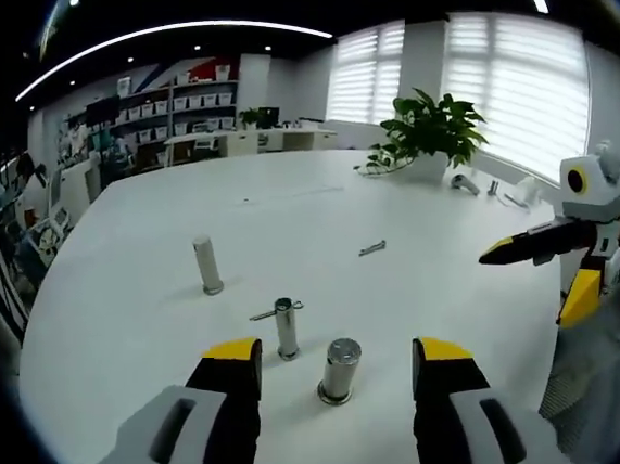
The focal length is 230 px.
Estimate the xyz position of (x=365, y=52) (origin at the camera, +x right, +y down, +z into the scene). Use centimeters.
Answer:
(80.1, -293.6, 280.3)

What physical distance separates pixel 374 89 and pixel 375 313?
360.2 centimetres

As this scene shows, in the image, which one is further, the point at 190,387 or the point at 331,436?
the point at 331,436

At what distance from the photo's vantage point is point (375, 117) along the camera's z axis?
3.026 meters

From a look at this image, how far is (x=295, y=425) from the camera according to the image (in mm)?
118

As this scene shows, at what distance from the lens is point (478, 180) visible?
1018mm

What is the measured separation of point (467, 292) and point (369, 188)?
42.3cm

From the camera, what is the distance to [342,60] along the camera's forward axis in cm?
328.2

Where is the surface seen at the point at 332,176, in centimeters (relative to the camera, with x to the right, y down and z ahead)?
(6.9, -17.3, 69.4)

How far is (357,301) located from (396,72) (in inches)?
133.42

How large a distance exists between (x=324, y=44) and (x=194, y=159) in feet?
11.542

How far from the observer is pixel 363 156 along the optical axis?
1.110 m

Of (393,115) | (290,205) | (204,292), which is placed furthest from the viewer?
(393,115)

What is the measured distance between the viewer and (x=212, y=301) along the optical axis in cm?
22.4

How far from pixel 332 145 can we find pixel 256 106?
261.1cm

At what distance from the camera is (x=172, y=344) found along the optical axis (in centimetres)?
16.8

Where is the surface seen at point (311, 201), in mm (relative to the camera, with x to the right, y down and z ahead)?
(2, -67, 495)

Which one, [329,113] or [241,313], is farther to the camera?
[329,113]

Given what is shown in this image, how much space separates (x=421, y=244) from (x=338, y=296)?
198 mm

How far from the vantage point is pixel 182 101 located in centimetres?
370.5

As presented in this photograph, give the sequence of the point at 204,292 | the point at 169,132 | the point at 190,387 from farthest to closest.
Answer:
1. the point at 169,132
2. the point at 204,292
3. the point at 190,387

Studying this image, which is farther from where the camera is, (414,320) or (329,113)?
(329,113)

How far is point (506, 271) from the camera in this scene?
282 mm
